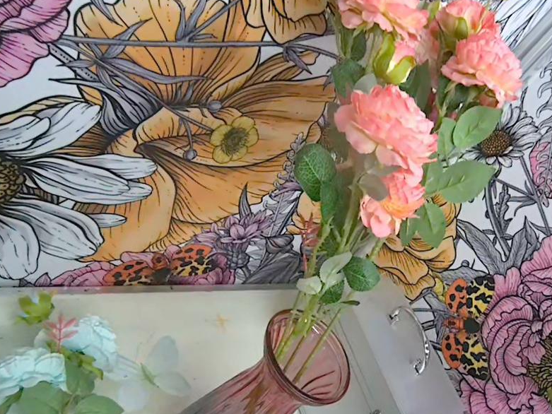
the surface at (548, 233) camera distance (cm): 64.2
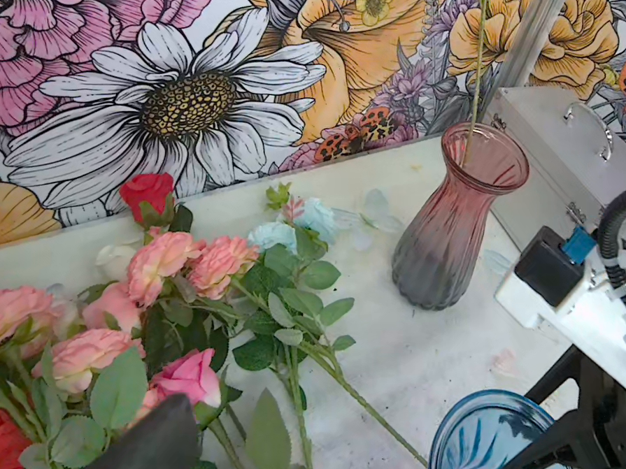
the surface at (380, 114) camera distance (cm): 75.5
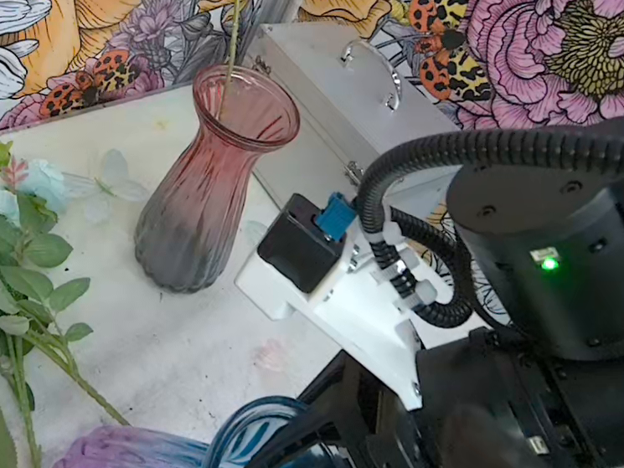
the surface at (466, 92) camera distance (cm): 77.4
